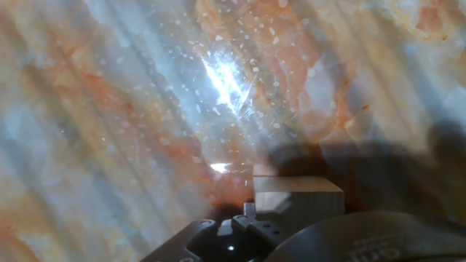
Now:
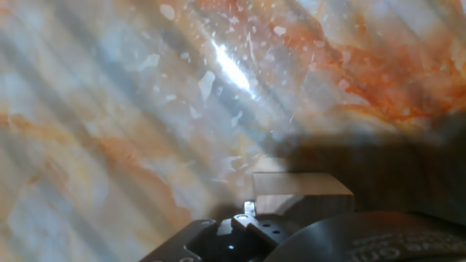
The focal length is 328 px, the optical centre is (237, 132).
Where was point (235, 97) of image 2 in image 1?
[115, 192]
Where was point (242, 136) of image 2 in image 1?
[115, 228]
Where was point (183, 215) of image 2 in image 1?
out of view
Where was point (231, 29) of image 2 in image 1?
[122, 132]
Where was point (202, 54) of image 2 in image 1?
[92, 149]
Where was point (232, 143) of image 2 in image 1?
[105, 232]
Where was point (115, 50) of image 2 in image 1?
[14, 130]
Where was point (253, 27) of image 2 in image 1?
[142, 134]
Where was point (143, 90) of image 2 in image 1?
[33, 170]
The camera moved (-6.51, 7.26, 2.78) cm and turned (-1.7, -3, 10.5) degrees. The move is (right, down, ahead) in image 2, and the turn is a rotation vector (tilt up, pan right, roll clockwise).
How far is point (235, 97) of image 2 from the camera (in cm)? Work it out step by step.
In image 1: (115, 192)
Lens distortion: small
With the camera's turn undone = (115, 192) rotated by (1.7, 3, -10.5) degrees = (146, 200)
Disparity in y = 200 − 97 = 103 px
Pixels from centre = 200 − 132 = 68 px
Depth = (focal length × move down − pixels from centre × move ahead) ÷ disparity = (328 × 7.26 − 68 × 2.78) ÷ 103 = (2381.28 − 189.04) ÷ 103 = 2192.24 ÷ 103 = 21.3 cm
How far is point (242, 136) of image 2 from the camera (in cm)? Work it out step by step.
In image 1: (115, 228)
Lens distortion: small
With the camera's turn undone = (115, 228) rotated by (1.7, 3, -10.5) degrees = (153, 235)
Disparity in y = 235 − 136 = 99 px
Pixels from centre = 235 − 132 = 103 px
Depth = (focal length × move down − pixels from centre × move ahead) ÷ disparity = (328 × 7.26 − 103 × 2.78) ÷ 99 = (2381.28 − 286.34) ÷ 99 = 2094.94 ÷ 99 = 21.2 cm
